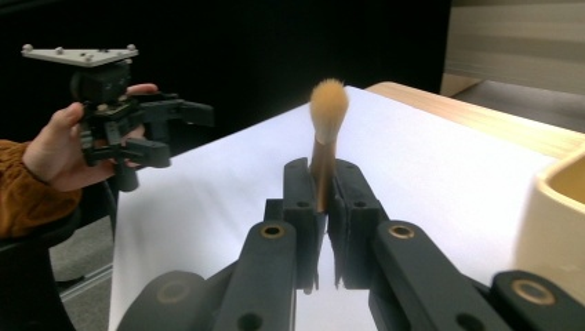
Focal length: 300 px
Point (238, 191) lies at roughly 0.424 m from the camera.
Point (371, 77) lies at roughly 1.143 m from the camera.
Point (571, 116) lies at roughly 1.429 m from the camera.
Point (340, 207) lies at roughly 0.080 m from the camera.
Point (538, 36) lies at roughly 1.203 m from the camera.
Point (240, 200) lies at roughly 0.404 m from the camera.
